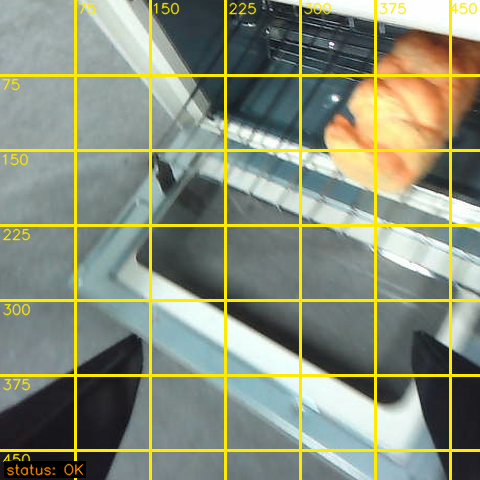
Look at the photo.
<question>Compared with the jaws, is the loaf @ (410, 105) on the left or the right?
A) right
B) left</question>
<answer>A</answer>
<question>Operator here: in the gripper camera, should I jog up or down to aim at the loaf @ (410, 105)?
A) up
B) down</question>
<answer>A</answer>
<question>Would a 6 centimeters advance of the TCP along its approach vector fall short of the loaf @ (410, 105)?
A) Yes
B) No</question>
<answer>A</answer>
